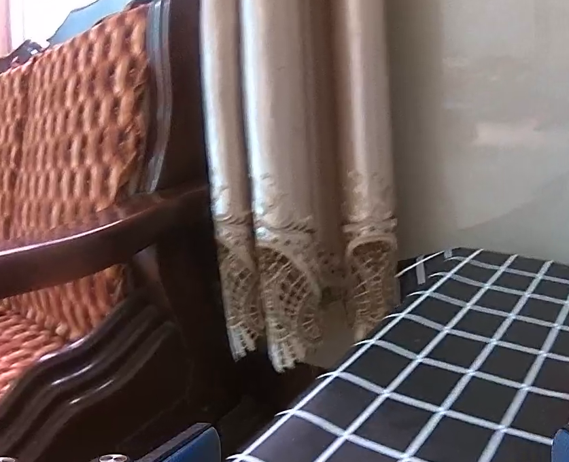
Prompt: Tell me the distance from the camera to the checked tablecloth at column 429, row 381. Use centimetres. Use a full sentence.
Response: The estimated depth of the checked tablecloth at column 429, row 381 from the camera is 30.7 centimetres.

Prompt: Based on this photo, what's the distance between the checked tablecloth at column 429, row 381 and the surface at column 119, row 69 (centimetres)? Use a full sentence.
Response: The segment joining the checked tablecloth at column 429, row 381 and the surface at column 119, row 69 has a length of 60.7 centimetres.

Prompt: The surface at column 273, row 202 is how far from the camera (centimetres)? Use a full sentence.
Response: Measured from the camera, the surface at column 273, row 202 is 54.0 centimetres away.

